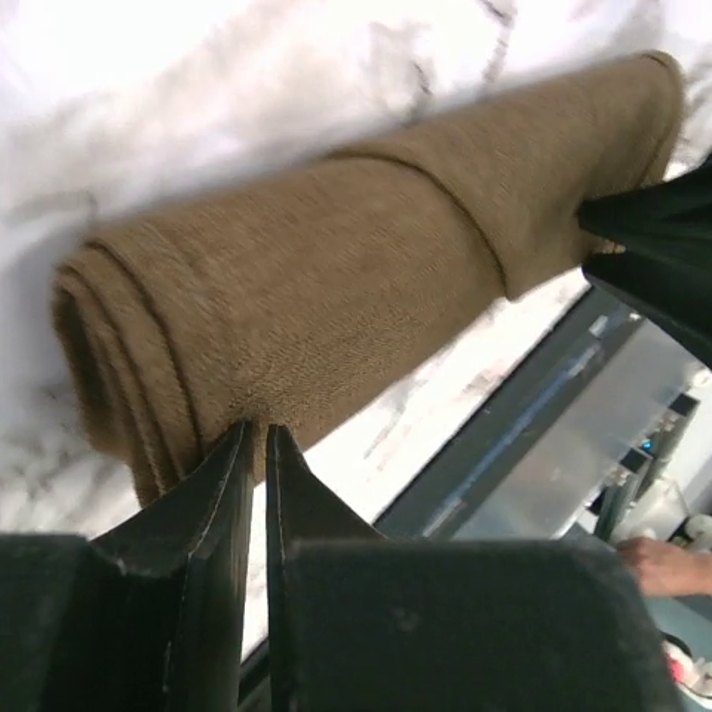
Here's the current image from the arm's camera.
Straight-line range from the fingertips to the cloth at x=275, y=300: four centimetres.
